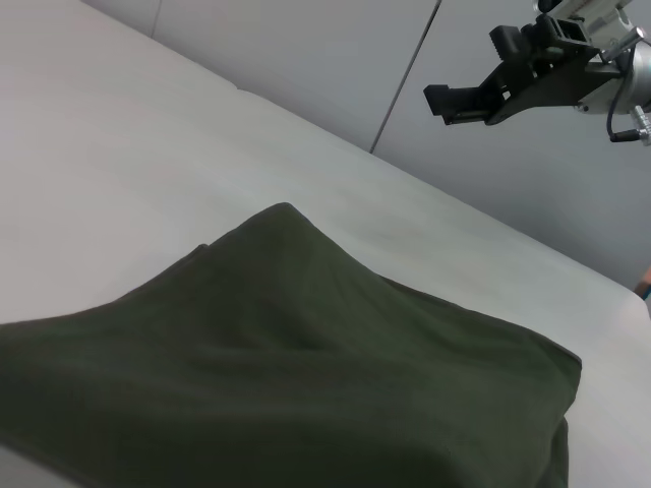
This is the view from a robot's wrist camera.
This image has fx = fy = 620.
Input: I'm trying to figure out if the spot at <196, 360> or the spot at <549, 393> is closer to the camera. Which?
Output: The spot at <196, 360>.
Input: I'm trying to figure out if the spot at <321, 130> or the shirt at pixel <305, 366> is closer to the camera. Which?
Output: The shirt at pixel <305, 366>.
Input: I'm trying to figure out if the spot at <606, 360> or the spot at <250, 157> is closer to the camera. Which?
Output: The spot at <606, 360>.
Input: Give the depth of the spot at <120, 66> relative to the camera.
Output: Around 0.736 meters.
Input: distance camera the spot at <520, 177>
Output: Around 0.823 meters.
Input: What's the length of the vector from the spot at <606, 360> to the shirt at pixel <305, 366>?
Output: Around 0.317 meters.
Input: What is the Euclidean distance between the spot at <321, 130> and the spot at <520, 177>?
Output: Around 0.271 meters.
